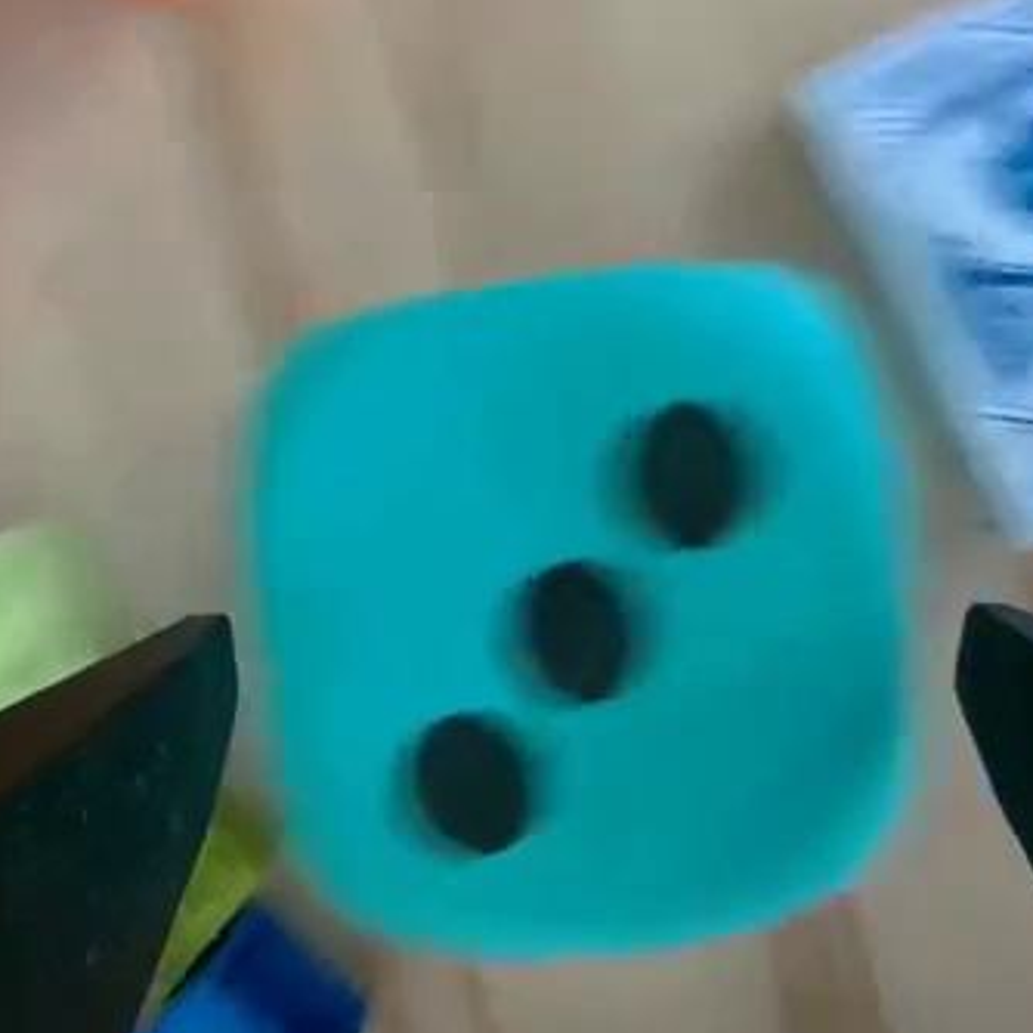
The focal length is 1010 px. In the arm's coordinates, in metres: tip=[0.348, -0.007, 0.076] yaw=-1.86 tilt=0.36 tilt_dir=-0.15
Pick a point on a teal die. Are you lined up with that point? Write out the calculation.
Teal die: pixel (582, 505)
Going straight down, the gripper lands at: (621, 656)
Gap right in the picture: about -0.005 m
Gap up in the picture: about 0.017 m
Picture right, in the arm's axes = (cos(yaw), sin(yaw)) = (cos(-1.86), sin(-1.86)) = (-0.285, -0.958)
Picture up, in the arm's axes = (-sin(yaw), cos(yaw)) = (0.958, -0.285)
Move = gap right * picture right + gap up * picture up = -0.005 * (-0.285, -0.958) + 0.017 * (0.958, -0.285) = (0.018, 0.000) m
Goal = tip + move = (0.348, -0.007) + (0.018, 0.000) = (0.366, -0.007) m
Distance to move = sqrt(0.018^2 + 0.000^2) = 0.018 m
Lined up (within 0.02 m)? 0.018 < 0.02, so yes
